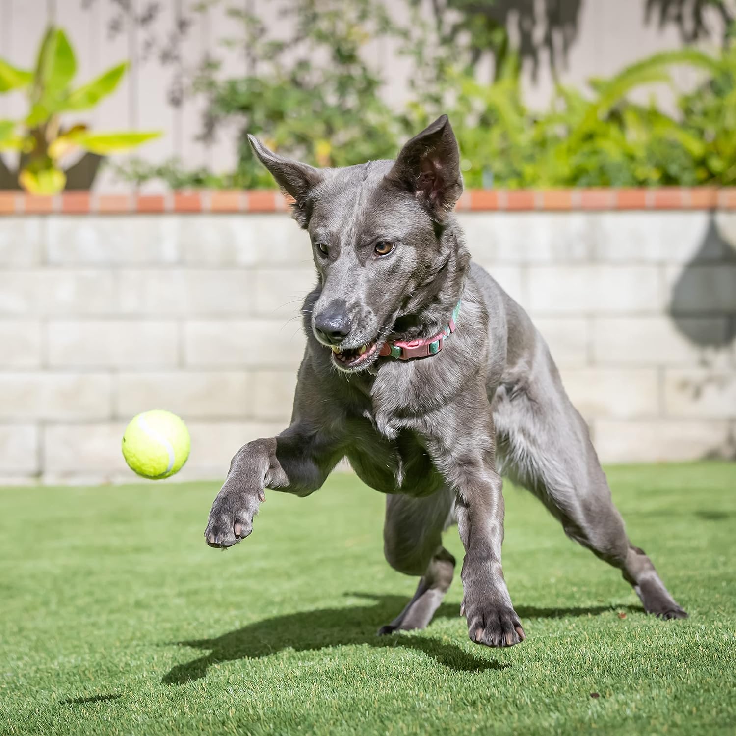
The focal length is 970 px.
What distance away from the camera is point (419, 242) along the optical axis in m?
3.05

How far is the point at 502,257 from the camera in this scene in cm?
793

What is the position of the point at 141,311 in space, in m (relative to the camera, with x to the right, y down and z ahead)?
(-1.85, -0.46, 7.89)

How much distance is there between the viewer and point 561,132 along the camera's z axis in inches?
375

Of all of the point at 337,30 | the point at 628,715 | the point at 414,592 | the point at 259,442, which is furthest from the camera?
the point at 337,30

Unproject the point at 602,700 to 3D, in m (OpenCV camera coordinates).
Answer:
(0.56, 0.80, 2.32)

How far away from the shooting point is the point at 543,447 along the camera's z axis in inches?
139

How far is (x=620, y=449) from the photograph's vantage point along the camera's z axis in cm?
808

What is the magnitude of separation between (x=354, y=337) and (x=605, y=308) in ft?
18.2

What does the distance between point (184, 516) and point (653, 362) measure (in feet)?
13.4

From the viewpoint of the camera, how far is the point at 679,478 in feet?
23.3

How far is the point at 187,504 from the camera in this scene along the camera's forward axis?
684cm

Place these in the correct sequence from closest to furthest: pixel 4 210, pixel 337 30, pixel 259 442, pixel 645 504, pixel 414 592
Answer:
pixel 259 442 < pixel 414 592 < pixel 645 504 < pixel 4 210 < pixel 337 30

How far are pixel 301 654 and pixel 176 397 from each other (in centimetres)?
504

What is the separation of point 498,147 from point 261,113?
7.29 ft

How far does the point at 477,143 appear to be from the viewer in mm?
8883

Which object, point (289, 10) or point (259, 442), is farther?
point (289, 10)

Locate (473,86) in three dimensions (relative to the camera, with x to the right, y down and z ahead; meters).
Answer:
(0.98, -2.62, 9.02)

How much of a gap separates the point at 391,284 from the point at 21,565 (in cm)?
311

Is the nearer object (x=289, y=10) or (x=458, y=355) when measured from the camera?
(x=458, y=355)

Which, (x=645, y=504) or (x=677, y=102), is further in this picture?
(x=677, y=102)

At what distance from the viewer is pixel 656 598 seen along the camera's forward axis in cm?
354

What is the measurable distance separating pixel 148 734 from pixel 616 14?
9314 millimetres
